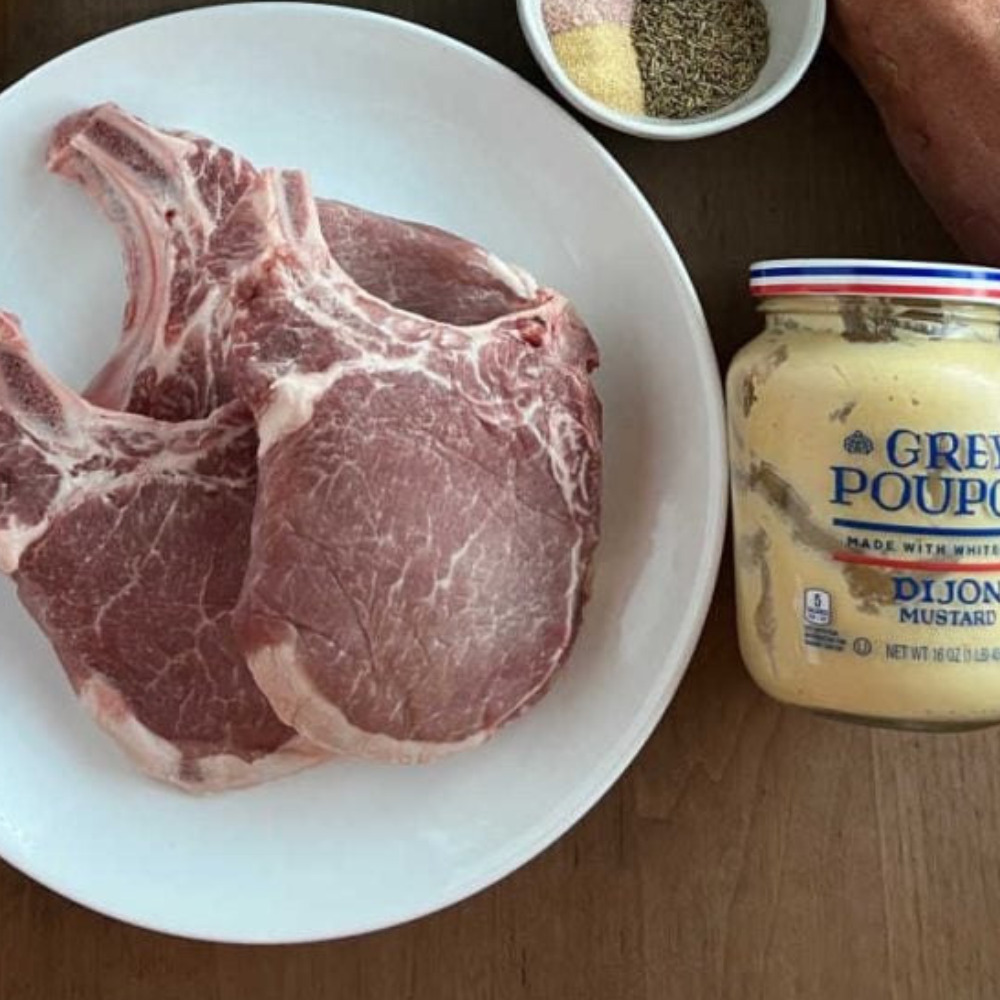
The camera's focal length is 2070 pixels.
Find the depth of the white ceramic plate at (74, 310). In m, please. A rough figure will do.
0.62 meters.

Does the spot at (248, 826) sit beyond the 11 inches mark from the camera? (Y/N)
Y.

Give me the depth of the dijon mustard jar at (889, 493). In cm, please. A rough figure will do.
55 centimeters.

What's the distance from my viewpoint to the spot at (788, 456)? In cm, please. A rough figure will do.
56 centimeters.

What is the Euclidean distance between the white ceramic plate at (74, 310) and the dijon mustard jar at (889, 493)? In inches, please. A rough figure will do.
9 inches.

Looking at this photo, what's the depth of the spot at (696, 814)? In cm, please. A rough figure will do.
61 centimeters.

